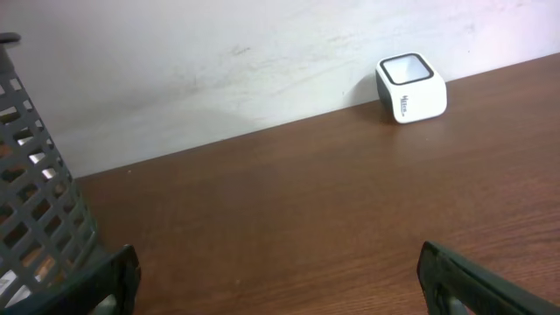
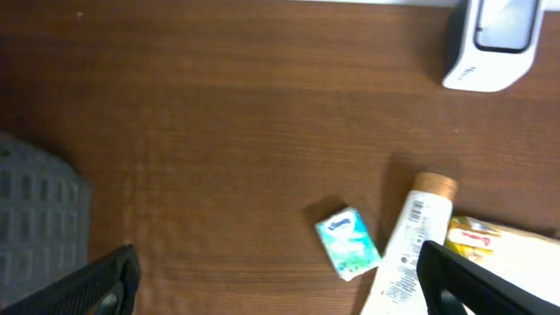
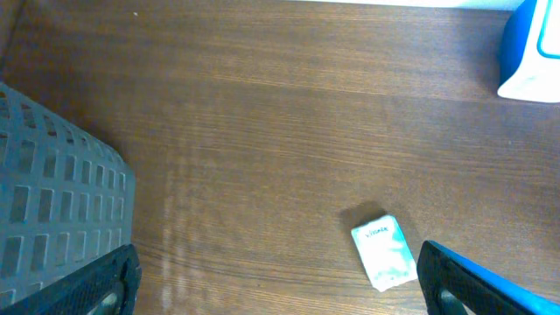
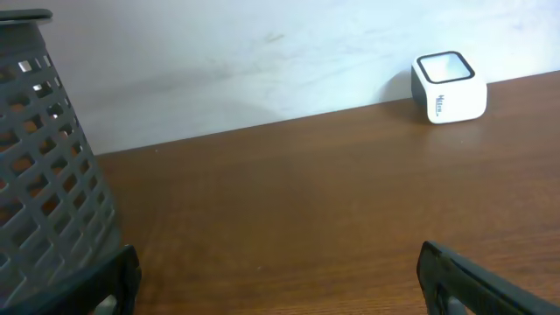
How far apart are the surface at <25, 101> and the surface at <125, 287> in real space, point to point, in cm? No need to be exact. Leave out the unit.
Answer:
27
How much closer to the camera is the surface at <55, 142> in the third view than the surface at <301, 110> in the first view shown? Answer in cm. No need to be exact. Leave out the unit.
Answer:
37
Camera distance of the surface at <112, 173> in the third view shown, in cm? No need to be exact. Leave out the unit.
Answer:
34
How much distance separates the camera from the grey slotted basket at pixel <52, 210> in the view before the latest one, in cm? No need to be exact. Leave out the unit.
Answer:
24
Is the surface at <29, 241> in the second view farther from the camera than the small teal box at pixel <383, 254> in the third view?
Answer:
No.
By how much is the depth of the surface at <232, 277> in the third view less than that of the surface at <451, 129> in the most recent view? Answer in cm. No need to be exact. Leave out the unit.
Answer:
9
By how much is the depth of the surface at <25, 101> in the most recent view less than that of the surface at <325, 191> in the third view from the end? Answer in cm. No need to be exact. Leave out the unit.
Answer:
13
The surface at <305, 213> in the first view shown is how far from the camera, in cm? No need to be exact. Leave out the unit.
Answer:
37
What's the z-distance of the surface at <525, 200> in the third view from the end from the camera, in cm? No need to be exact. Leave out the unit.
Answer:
38
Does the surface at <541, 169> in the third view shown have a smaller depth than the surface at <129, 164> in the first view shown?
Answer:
Yes.
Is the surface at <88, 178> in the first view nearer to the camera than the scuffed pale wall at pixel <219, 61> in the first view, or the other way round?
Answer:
scuffed pale wall at pixel <219, 61> in the first view
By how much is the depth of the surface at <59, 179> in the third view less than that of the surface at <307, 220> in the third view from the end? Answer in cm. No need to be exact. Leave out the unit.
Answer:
13
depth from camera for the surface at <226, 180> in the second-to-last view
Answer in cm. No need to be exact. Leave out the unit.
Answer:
40
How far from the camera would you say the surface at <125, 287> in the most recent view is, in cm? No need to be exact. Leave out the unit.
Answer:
9
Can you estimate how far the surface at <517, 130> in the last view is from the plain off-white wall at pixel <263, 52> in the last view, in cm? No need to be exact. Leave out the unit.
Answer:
45
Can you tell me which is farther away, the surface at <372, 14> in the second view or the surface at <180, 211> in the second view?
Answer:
surface at <372, 14> in the second view
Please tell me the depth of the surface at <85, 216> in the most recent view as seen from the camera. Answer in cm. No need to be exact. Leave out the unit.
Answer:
32
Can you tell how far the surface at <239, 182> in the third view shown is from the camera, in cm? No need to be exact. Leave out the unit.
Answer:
39
